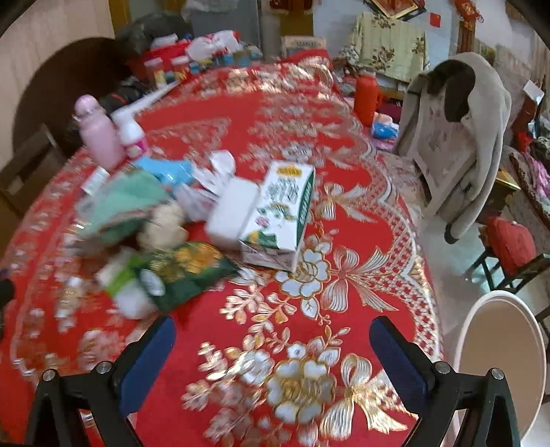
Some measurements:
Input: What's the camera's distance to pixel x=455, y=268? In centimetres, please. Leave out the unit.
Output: 102.4
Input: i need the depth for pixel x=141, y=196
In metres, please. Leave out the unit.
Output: 0.199
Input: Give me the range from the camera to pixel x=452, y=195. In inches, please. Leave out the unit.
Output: 22.5
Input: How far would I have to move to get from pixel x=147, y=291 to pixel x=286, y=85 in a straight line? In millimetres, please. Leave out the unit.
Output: 667
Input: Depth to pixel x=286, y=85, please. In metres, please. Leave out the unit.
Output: 0.606
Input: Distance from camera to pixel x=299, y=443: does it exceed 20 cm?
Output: no
